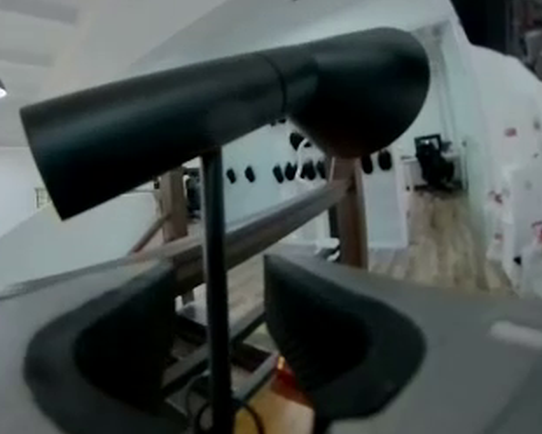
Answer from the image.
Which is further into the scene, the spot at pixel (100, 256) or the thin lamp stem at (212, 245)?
The spot at pixel (100, 256).
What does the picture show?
A black cylindrical object on a thin stem, like a lamp head, stands close to the camera between two dark gripper fingers, with a wooden railing and a white-walled room behind it.
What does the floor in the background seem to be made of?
It looks like wood or wood-effect planks.
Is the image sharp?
No, it's rather blurry.
